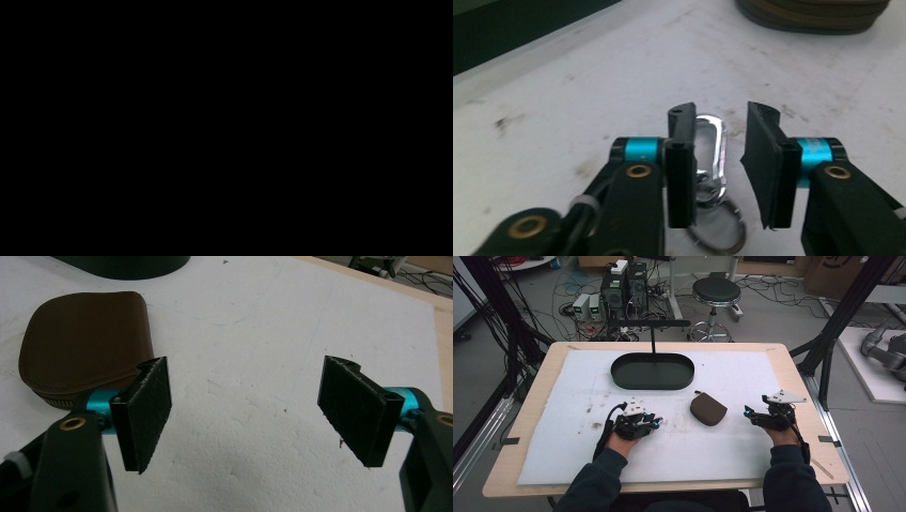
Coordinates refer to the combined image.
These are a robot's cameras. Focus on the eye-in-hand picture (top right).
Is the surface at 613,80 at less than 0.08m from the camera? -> No.
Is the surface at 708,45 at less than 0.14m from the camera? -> No.
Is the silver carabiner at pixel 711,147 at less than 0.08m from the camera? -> No.
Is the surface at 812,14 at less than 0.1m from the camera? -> No.
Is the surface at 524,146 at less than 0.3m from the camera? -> Yes.
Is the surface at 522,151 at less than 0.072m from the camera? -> No.
